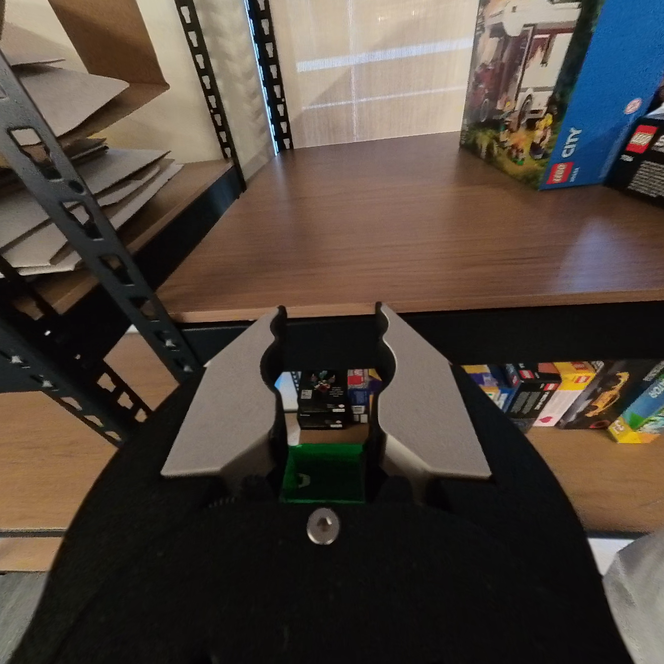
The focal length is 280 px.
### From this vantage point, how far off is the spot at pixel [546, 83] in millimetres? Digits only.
279

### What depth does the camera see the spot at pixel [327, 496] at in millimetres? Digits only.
572

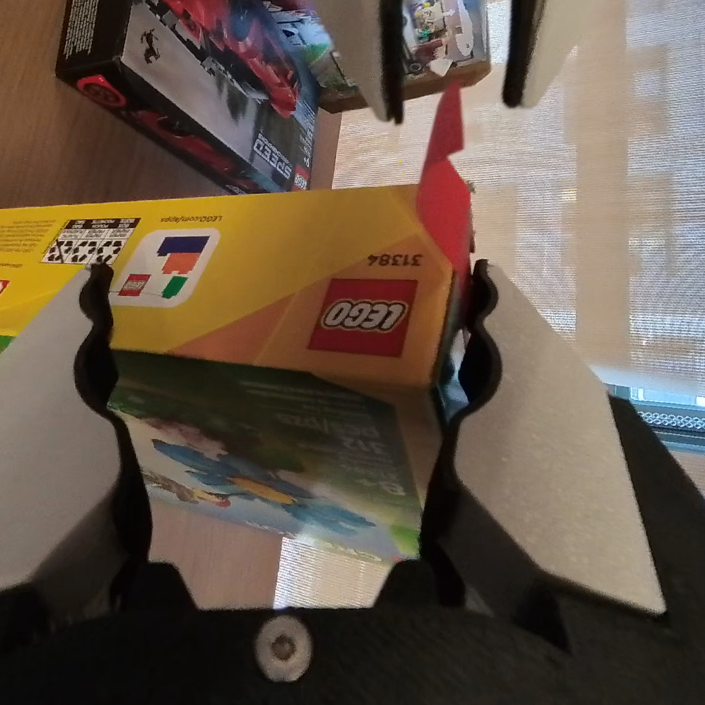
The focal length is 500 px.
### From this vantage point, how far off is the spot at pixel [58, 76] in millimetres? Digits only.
279

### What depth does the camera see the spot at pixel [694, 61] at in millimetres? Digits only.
593

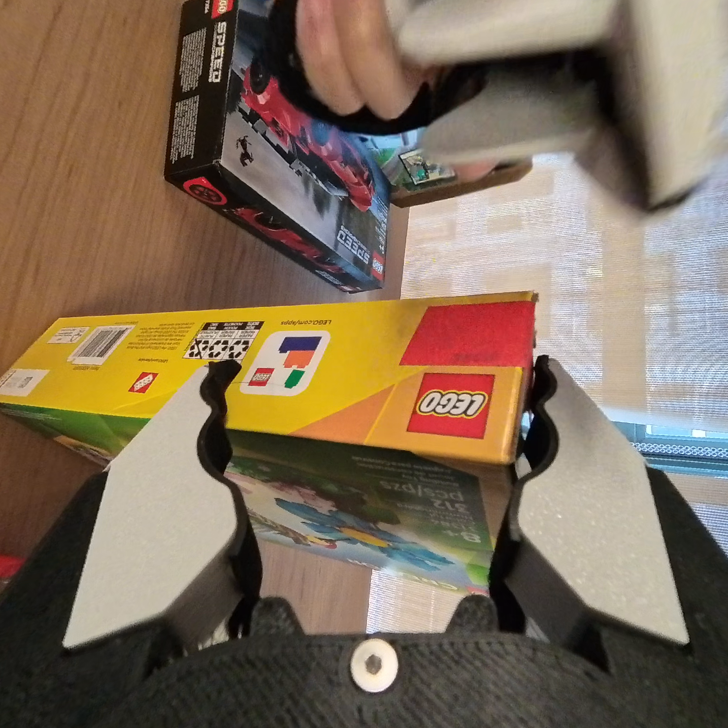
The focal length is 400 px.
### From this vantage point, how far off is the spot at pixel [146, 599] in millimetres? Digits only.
60

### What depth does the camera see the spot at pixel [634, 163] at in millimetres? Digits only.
79

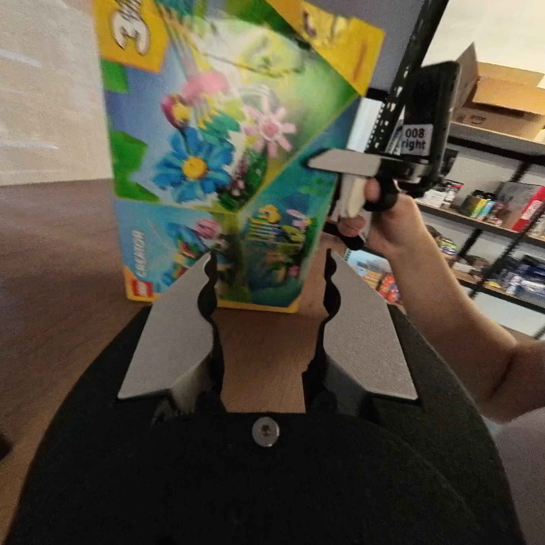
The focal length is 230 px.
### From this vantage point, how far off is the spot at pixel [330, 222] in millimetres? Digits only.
622

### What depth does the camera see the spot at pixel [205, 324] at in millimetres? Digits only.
82

